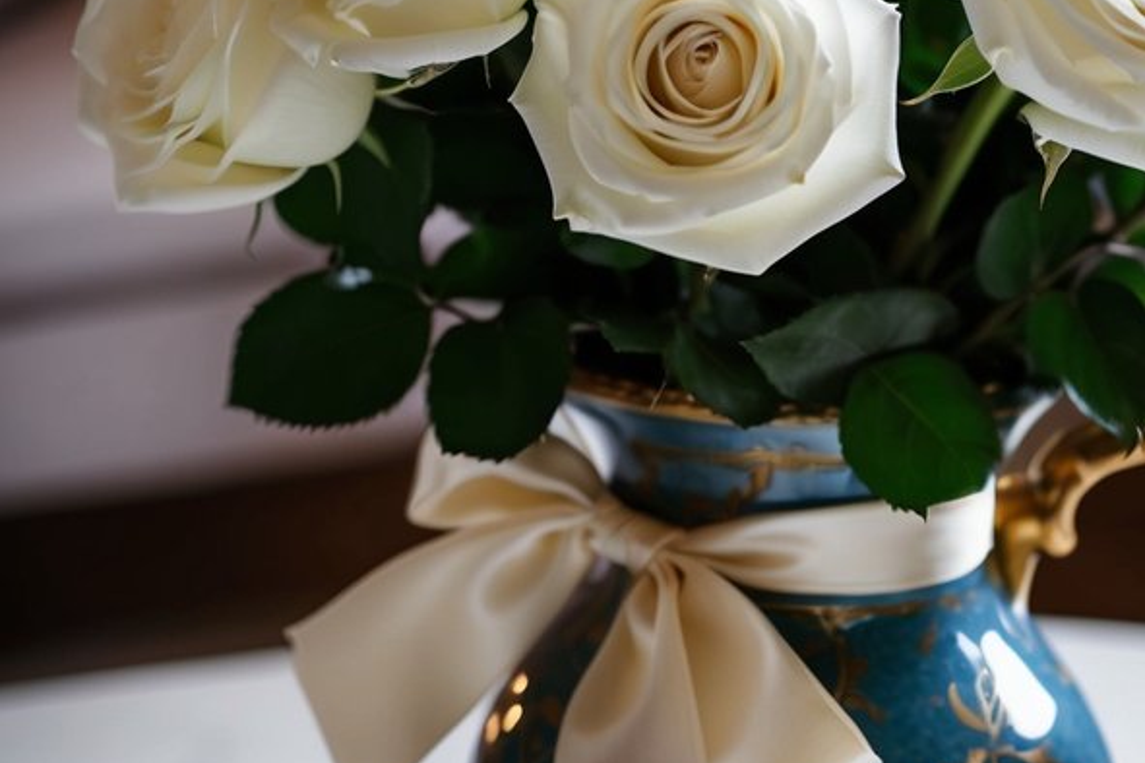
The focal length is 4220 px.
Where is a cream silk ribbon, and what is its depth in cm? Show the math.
Pixel: (640, 686)
Edge pixels: (332, 601), (880, 762)
Size in the image = √((880 − 332)² + (762 − 601)²) = 571 px
Actual size ≈ 13.6 cm
Depth = focal length × actual size ÷ size in the image = 4220 × 13.6 ÷ 571 = 100.5 cm
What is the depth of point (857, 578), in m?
1.01
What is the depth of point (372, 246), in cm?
100.1
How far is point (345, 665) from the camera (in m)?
1.07
